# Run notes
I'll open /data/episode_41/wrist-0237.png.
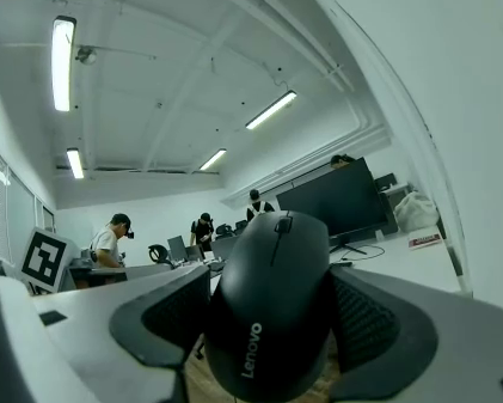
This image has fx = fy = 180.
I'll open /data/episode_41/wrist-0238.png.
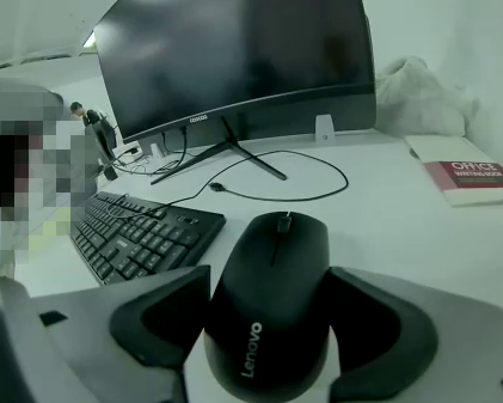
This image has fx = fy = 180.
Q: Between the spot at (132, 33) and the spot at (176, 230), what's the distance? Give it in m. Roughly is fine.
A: Approx. 0.4 m.
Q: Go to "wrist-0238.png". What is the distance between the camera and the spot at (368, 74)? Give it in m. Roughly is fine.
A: Approx. 0.2 m.
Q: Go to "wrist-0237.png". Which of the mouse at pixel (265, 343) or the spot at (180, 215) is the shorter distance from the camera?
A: The mouse at pixel (265, 343).
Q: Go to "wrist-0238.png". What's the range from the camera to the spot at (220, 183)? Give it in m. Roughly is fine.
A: Approx. 0.3 m.
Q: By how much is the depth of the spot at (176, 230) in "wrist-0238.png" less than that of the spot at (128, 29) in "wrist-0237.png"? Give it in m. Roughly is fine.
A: 1.1 m.
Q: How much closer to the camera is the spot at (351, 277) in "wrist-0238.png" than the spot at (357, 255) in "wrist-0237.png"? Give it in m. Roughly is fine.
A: 0.7 m.
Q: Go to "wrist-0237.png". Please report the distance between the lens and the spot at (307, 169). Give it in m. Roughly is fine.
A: Approx. 3.8 m.
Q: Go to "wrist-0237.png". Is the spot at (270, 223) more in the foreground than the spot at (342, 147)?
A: Yes.
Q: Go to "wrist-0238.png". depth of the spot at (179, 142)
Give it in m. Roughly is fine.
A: Approx. 0.5 m.
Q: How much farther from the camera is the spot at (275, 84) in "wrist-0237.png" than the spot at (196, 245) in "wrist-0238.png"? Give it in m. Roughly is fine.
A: 2.6 m.
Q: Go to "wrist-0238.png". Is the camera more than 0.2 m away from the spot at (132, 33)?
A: Yes.
